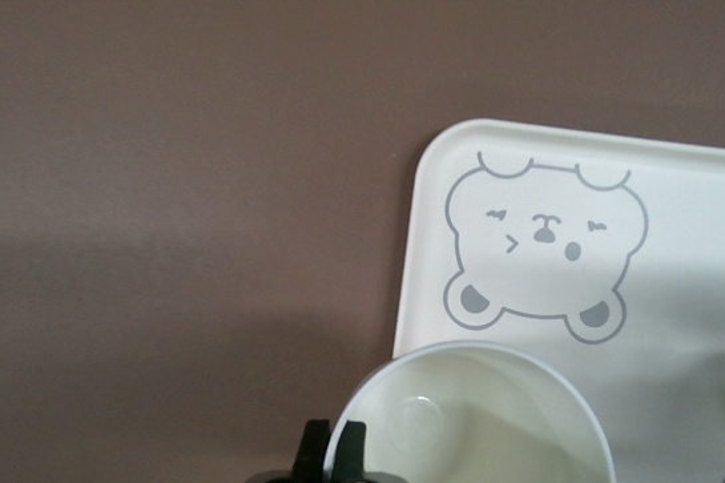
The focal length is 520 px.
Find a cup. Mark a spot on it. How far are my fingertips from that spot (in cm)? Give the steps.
Where the fingertips would meet: at (333, 469), depth ≈ 16.4 cm
Cup: at (475, 418), depth ≈ 20.3 cm
Forward = object depth − fingertip depth = 20.3 − 16.4 = 3.9 cm
Right of the fingertips ≈ 5.3 cm
Down from the fingertips ≈ -0.6 cm
Distance = √(forward² + right² + down²) = √(3.9² + 5.3² + (-0.6)²) = 6.6 cm
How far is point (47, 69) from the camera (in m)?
0.267
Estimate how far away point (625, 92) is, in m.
0.261
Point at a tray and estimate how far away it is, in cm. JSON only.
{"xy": [617, 258], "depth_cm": 26.2}
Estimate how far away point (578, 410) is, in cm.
15.6
